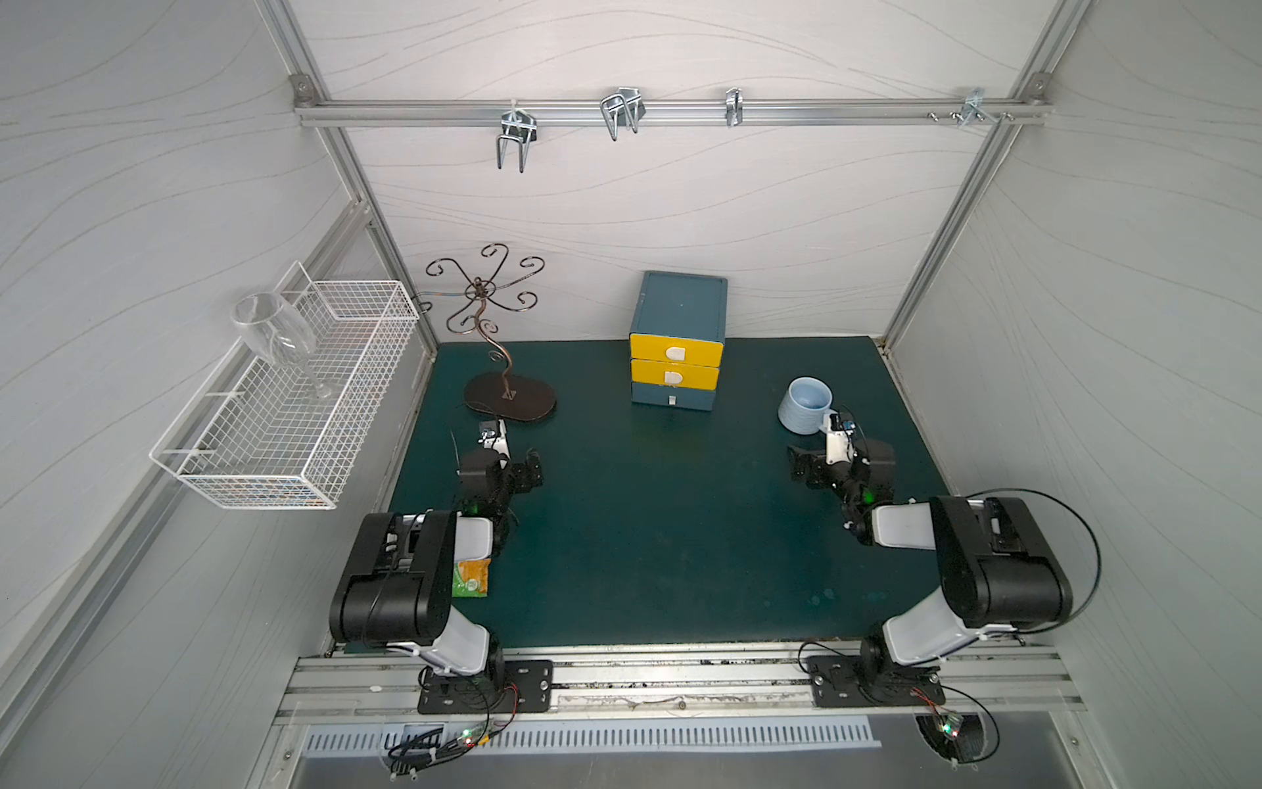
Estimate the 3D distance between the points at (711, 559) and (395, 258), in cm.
90.2
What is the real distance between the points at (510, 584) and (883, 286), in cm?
104.9
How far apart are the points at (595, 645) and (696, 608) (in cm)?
18.0
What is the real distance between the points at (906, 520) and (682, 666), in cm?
42.1
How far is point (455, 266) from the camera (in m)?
0.919
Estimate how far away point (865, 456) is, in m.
0.756
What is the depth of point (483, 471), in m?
0.726
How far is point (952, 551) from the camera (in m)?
0.500
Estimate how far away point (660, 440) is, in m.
1.108
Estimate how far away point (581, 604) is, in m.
0.839
